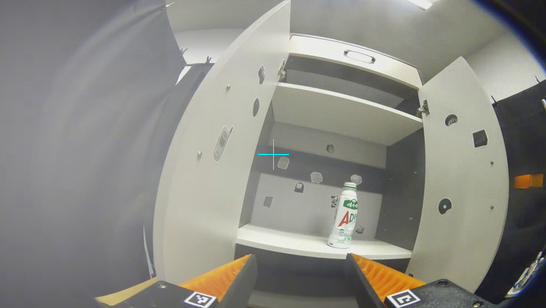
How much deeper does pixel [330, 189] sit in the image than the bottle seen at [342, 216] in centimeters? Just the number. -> 24.4
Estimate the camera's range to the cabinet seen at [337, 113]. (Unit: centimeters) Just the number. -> 57.0
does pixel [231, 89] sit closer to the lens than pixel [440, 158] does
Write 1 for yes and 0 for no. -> 1
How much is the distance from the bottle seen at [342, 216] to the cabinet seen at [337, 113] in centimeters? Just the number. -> 37.5
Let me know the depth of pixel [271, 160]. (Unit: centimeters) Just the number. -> 71.8
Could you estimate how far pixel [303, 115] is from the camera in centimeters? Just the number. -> 64.8
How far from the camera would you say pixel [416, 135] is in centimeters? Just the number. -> 46.9
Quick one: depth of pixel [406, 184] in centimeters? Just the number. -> 48.1
